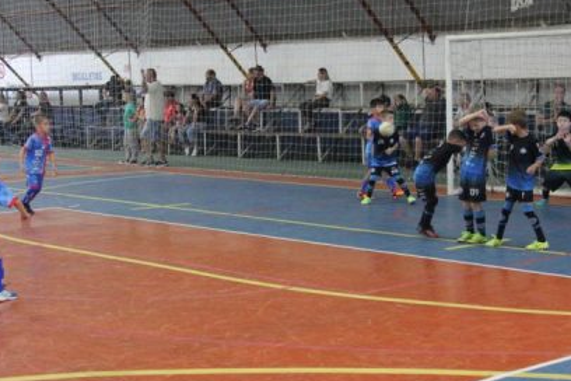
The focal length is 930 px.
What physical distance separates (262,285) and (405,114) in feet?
44.4

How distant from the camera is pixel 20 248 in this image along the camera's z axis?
12.8 meters

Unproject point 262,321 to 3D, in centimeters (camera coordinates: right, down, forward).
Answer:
(-21, 119, 848)

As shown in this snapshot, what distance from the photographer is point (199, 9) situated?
2954 centimetres

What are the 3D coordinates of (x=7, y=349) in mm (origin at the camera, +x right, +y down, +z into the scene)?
(-2293, 1312, 7725)

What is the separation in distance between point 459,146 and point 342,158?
509 inches

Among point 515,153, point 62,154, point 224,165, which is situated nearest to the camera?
point 515,153

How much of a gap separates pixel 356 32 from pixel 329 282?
17.2m

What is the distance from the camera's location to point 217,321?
27.9 feet

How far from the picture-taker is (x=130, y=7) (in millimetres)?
31342

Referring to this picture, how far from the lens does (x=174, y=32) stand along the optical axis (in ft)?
104

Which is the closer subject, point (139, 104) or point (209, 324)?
point (209, 324)

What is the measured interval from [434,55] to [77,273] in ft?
51.9

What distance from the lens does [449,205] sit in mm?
16289

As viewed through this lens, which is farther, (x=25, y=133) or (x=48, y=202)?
(x=25, y=133)

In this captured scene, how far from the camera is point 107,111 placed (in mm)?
32147

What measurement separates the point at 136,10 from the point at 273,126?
7465mm

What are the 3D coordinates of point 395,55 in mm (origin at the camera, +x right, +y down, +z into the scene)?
(3023, -3714, 25674)

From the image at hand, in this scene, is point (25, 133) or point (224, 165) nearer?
point (224, 165)

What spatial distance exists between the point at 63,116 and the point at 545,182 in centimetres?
2226

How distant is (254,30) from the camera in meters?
29.0

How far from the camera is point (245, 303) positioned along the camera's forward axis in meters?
9.24

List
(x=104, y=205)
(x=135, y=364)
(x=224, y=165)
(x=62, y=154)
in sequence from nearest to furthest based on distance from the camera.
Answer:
(x=135, y=364) → (x=104, y=205) → (x=224, y=165) → (x=62, y=154)
